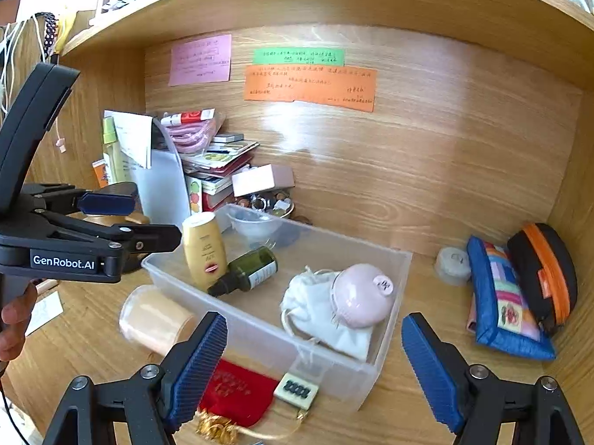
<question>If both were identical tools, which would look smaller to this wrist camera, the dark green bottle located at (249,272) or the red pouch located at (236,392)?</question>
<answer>the dark green bottle</answer>
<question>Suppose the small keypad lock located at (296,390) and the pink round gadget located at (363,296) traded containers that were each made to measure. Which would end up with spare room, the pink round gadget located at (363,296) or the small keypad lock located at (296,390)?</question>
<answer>the small keypad lock</answer>
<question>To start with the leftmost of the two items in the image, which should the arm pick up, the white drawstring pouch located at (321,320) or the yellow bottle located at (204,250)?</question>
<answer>the yellow bottle</answer>
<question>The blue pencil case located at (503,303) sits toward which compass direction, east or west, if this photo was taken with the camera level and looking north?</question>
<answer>east</answer>
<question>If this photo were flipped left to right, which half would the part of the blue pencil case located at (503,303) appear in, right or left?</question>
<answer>left</answer>
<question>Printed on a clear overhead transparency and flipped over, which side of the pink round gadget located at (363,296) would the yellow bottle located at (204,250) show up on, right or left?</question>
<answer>right</answer>
